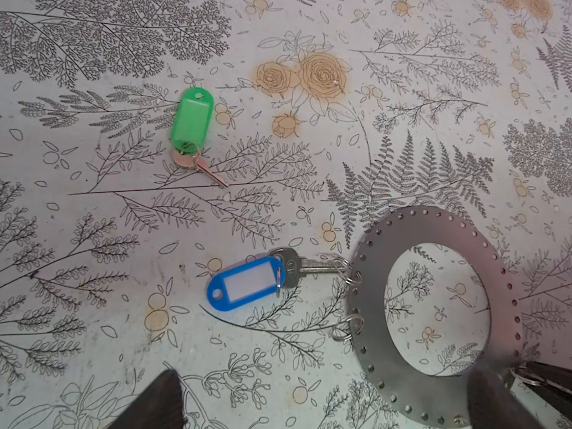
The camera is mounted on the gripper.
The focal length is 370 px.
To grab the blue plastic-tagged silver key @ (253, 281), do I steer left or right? Left
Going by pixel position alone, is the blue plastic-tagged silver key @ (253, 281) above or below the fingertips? Above
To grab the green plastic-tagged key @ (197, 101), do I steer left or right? Left
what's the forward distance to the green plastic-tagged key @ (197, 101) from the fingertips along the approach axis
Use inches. 7.8 in
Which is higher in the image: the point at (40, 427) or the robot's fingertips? The robot's fingertips
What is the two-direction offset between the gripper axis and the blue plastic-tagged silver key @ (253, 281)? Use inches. Left by 1.8 in; down by 2.8 in
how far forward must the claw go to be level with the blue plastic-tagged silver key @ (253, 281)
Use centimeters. 12.1 cm
